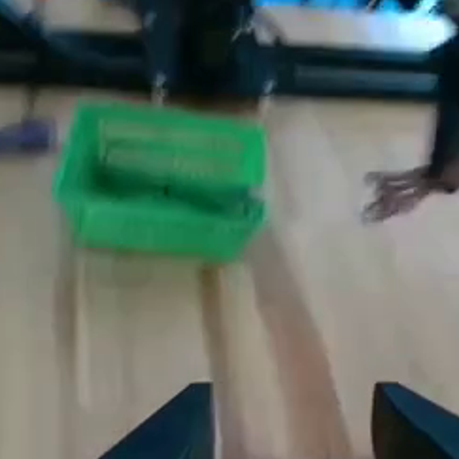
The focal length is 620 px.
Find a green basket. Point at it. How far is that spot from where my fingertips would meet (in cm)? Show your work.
Where the fingertips would meet: at (304, 406), depth ≈ 10.9 cm
Green basket: at (161, 184), depth ≈ 48.1 cm
Ahead = object depth − fingertip depth = 48.1 − 10.9 = 37.2 cm
Right of the fingertips ≈ -7.6 cm
Down from the fingertips ≈ -11.0 cm
Total distance = √(ahead² + right² + down²) = √(37.2² + (-7.6)² + (-11.0)²) = 39.5 cm
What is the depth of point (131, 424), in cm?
39.1
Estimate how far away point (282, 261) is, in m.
0.497
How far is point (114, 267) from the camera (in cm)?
46.3
